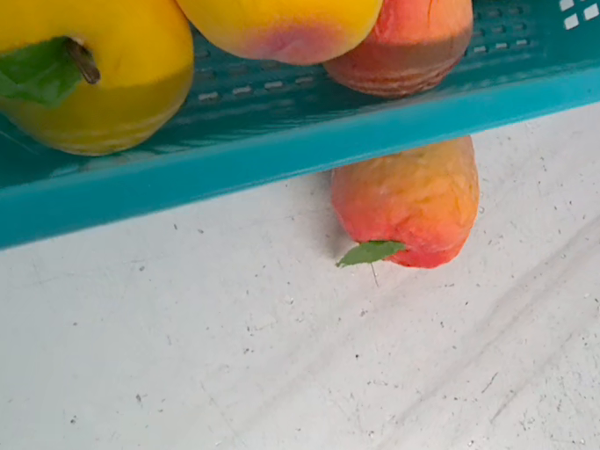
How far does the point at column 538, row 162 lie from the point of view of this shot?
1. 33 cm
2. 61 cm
1
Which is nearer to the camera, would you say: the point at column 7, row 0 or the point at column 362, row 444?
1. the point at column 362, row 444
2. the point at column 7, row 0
2
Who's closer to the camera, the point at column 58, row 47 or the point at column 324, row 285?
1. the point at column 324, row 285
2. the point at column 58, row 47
2
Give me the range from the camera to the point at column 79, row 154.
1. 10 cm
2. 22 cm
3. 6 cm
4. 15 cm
2
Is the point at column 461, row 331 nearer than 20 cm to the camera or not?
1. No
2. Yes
1
